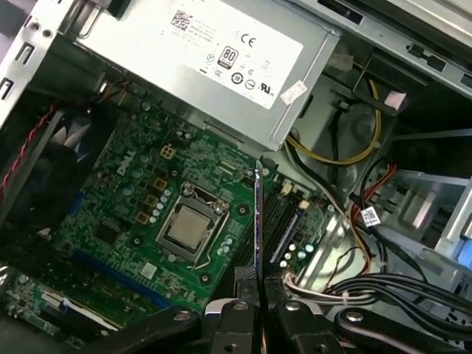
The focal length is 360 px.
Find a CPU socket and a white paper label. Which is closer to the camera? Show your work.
CPU socket: pixel (196, 219), depth: about 33.7 cm
White paper label: pixel (219, 42), depth: about 20.5 cm
Depths: 20.5 < 33.7
Closer to the camera: white paper label
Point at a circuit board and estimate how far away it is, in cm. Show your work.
Location: (160, 217)
Edge pixels: (124, 282), (208, 131)
Size in the image = sqrt((208 - 124)^2 + (282 - 131)^2) = 173 px
True size: about 16.4 cm
Depth = focal length * true size / size in the image = 360 * 16.4 / 173 = 34.1 cm
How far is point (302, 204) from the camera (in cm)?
32.4
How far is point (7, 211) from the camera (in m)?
0.201
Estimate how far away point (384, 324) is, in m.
0.098
